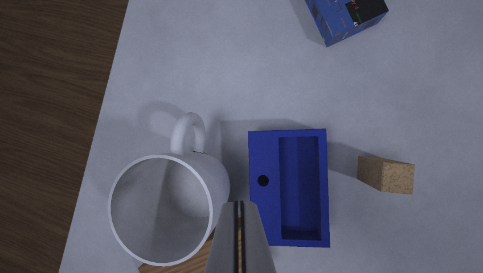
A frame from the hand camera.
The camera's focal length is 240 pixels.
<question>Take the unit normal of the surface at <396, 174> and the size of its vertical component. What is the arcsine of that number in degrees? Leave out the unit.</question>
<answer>90</answer>
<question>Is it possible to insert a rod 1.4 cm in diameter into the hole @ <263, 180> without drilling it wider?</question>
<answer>No</answer>
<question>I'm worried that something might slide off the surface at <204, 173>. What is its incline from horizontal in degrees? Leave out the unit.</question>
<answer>90</answer>
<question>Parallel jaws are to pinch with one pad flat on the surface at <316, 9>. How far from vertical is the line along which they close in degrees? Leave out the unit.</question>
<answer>89</answer>
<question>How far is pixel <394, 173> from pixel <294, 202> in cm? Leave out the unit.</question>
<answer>8.2</answer>
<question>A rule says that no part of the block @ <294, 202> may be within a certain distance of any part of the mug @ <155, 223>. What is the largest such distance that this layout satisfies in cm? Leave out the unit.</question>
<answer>2.0</answer>
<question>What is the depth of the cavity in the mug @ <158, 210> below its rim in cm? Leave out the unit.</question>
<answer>7.9</answer>
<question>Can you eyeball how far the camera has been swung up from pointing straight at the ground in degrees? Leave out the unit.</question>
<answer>8</answer>
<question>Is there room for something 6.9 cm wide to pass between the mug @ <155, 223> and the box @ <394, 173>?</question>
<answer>Yes</answer>
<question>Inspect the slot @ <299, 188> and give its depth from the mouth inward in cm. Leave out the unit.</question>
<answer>2.0</answer>
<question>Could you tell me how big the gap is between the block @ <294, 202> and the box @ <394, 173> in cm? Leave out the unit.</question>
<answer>3.3</answer>
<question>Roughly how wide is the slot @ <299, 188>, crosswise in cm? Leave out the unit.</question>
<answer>3.1</answer>
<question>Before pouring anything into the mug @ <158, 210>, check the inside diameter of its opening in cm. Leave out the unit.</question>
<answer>7.0</answer>
